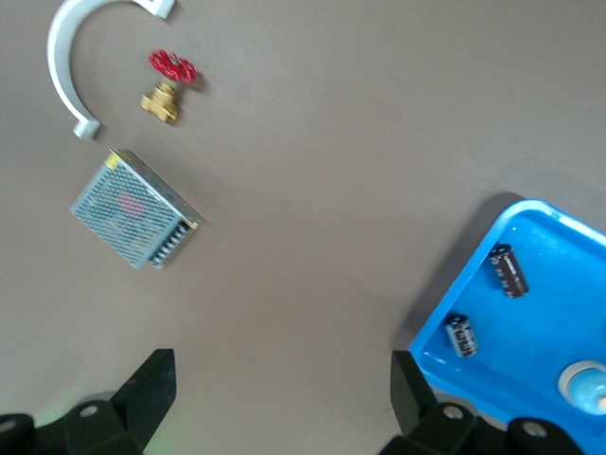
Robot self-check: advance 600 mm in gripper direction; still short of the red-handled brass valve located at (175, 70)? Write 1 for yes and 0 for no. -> 0
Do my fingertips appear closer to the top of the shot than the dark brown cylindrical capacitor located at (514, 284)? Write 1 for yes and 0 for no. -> 0.
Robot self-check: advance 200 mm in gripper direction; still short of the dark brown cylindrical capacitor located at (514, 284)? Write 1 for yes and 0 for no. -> 1
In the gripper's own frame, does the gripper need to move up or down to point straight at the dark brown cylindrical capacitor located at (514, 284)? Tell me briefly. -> It's down.
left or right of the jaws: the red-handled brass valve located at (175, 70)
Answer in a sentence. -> The side of the gripper that the red-handled brass valve located at (175, 70) is on is the left.
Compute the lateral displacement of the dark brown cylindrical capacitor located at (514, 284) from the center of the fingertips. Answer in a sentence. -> With respect to the gripper tips, the lateral displacement of the dark brown cylindrical capacitor located at (514, 284) is 10.2 in to the right.
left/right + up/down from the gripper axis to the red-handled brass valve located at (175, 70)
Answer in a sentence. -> Move the gripper 5.3 in to the left and 8.5 in up.
